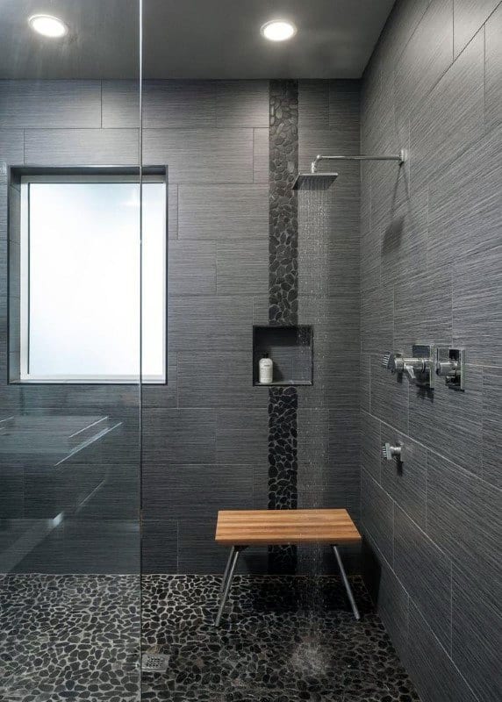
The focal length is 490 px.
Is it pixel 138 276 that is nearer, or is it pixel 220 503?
pixel 138 276

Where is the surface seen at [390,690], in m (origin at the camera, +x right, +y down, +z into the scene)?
(0.52, 1.27, 1.84)

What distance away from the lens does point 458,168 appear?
1.49 m

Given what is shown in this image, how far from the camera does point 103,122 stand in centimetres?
96

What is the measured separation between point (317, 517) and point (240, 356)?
93 cm

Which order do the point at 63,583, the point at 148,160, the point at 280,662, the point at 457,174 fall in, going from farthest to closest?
1. the point at 148,160
2. the point at 280,662
3. the point at 457,174
4. the point at 63,583

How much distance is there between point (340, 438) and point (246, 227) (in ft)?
4.17

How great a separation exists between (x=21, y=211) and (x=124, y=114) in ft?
1.07

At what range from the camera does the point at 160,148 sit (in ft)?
8.79

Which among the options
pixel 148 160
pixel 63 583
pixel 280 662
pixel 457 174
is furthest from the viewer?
pixel 148 160

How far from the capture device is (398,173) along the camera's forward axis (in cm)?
208

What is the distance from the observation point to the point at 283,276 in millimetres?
2705

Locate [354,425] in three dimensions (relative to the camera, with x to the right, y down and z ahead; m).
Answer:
(0.57, 0.41, 2.72)

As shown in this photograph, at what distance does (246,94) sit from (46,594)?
8.50 ft

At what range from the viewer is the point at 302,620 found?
2289 mm

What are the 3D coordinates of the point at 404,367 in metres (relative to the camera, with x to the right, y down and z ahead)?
(0.57, 0.06, 1.82)

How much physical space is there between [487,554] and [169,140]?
95.4 inches

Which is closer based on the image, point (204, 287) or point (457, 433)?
point (457, 433)

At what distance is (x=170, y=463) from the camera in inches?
107

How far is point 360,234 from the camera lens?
8.80 feet

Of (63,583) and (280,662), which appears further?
(280,662)

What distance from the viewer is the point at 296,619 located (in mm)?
2295

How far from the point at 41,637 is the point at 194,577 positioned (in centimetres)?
195
